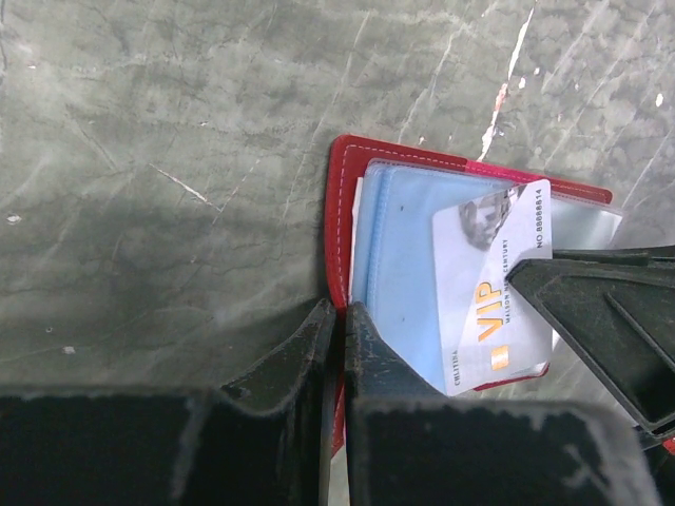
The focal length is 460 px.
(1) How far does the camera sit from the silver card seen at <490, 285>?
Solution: Approximately 18.0 centimeters.
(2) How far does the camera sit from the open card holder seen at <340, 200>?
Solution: Approximately 14.3 centimeters.
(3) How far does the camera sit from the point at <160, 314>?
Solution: Approximately 12.9 centimeters.
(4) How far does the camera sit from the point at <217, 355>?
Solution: Approximately 14.2 centimeters.
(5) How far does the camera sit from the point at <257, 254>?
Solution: Approximately 13.8 centimeters.
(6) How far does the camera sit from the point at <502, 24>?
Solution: Approximately 15.7 centimeters.
